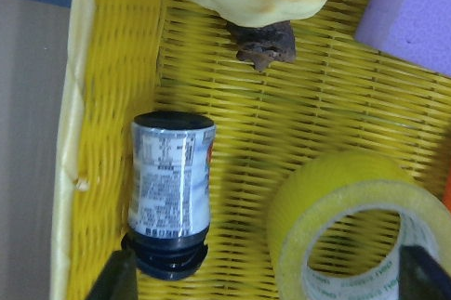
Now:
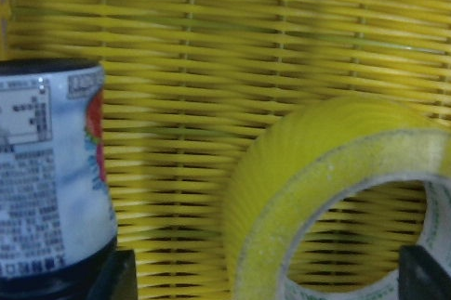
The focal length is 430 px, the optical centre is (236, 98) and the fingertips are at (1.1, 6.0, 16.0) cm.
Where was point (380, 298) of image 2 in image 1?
[364, 284]
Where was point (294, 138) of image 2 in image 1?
[320, 176]
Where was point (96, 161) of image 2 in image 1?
[207, 177]
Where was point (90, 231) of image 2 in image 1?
[202, 217]
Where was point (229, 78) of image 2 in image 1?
[281, 131]
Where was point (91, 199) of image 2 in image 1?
[203, 199]
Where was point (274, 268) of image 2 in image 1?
[302, 250]
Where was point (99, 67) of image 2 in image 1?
[214, 124]
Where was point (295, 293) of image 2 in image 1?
[309, 272]
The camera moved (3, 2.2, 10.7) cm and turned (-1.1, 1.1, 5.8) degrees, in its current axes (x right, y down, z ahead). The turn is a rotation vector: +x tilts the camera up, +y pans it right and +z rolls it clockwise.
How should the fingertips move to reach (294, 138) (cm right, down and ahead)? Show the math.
Match in image 1: (320, 176)
Lens distortion: small, but the point shifts too little to triangulate reliably
Depth by eye ≈ 15.6 cm
Right of the camera = (x - centre x) × depth / focal length = (294 - 236) × 15.6 / 430 = 2.1 cm
Down from the camera = (y - centre y) × depth / focal length = (138 - 98) × 15.6 / 430 = 1.5 cm
From the fingertips = (right, down, depth) - fingertips = (2.1, 1.5, 15.6) - (1.1, 6.0, 16.0) = (1.0, -4.5, -0.4) cm
Between the fingers? no
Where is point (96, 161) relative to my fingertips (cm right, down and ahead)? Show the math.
Match in image 1: (207, 177)
Lens distortion: small
Without the rotation = (207, 177) rotated by (1.1, -1.1, -5.8) degrees = (207, 172)
Shift in x = 207 - 96 = 111 px
Pixels from centre = 207 - 236 = -29 px
Depth = (focal length × move right - pixels from centre × move ahead) / shift = (430 × 3 - (-29) × 10.7) / 111 = (1290 - (-310.3)) / 111 = 1600.3 / 111 = 14.4 cm
Right of the camera = (x - centre x) × depth / focal length = (96 - 236) × 14.4 / 430 = -4.7 cm
Down from the camera = (y - centre y) × depth / focal length = (161 - 98) × 14.4 / 430 = 2.1 cm
From the fingertips = (right, down, depth) - fingertips = (-4.7, 2.1, 14.4) - (1.1, 6.0, 16.0) = (-5.8, -3.9, -1.6) cm
Between the fingers? no
